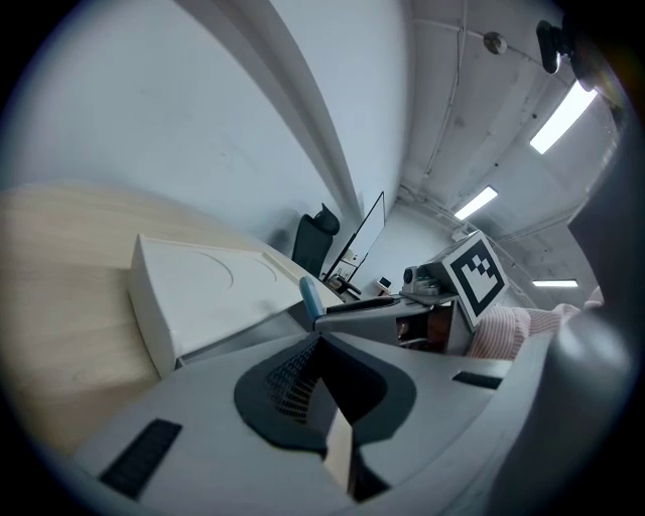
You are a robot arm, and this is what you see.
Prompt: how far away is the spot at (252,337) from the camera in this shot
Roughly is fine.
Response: It's roughly 19 centimetres from the lens.

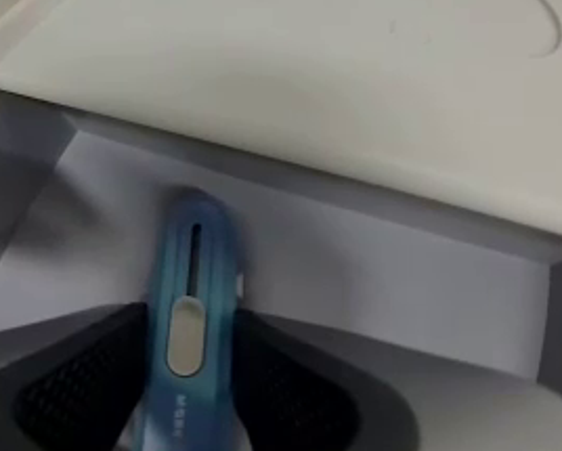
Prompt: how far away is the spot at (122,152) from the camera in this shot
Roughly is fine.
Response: It's roughly 14 centimetres from the lens.

